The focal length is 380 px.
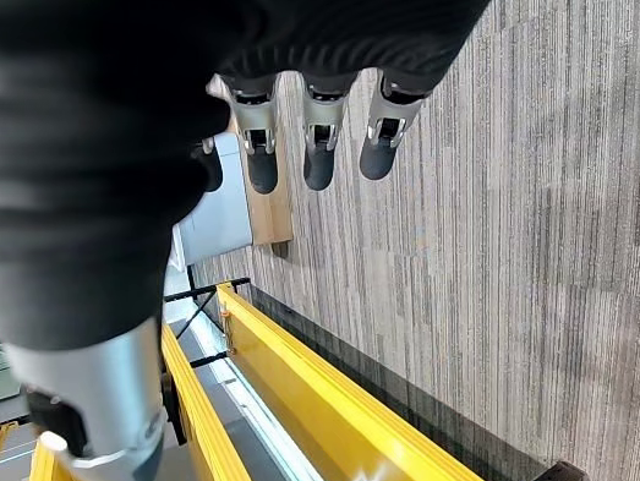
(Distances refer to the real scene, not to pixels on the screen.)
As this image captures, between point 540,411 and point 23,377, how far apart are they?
2.609 ft

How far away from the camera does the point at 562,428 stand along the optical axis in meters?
0.652

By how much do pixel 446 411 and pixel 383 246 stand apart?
0.391 meters

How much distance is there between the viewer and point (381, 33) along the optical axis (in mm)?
68

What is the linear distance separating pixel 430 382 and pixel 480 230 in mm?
396

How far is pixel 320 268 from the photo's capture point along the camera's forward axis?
116.6 centimetres

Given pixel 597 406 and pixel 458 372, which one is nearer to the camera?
pixel 597 406

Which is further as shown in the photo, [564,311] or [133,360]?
[564,311]

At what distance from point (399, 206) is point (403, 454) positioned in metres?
0.474

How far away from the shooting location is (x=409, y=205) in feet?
2.652

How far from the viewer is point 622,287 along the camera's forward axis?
1.779 feet

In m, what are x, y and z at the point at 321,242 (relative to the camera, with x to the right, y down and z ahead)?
(0.003, 0.007, 1.128)

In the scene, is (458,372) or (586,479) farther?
(458,372)

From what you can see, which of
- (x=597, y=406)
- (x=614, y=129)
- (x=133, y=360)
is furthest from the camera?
(x=597, y=406)

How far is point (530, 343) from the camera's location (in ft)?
2.185

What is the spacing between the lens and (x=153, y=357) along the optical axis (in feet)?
0.219

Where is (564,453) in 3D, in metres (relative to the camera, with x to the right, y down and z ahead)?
(0.399, 0.349, 0.657)

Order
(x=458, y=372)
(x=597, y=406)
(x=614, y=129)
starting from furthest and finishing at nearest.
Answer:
(x=458, y=372)
(x=597, y=406)
(x=614, y=129)

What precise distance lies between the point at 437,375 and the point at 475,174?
1.480ft

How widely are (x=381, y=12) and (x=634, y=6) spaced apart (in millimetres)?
575

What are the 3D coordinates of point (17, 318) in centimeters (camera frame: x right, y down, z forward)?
(-4.2, 1.1, 5.1)

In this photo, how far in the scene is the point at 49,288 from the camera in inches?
1.95

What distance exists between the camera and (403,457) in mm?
701
